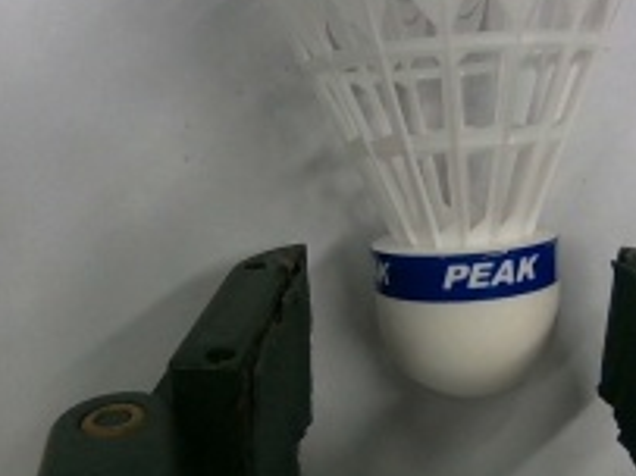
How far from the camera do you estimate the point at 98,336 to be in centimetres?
10.9

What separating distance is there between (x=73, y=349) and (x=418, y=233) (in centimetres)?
6.0

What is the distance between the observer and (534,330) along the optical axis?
0.264ft

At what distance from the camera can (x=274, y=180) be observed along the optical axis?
0.367ft

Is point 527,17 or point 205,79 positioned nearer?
point 527,17

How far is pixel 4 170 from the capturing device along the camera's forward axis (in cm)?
11.2

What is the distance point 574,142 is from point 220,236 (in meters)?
0.061

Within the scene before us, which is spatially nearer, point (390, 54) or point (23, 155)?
point (390, 54)

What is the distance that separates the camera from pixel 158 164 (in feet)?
0.368

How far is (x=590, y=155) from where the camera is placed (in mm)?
112

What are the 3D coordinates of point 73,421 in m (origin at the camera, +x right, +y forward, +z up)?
(-0.023, 0.067, -0.018)

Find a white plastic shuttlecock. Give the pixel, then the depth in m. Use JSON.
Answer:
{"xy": [471, 314], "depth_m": 0.077}

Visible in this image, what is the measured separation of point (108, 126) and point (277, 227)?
31 mm

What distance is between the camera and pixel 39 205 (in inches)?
4.39

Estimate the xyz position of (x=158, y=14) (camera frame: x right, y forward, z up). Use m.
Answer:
(-0.025, 0.115, 0.036)

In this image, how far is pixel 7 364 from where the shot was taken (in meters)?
0.109
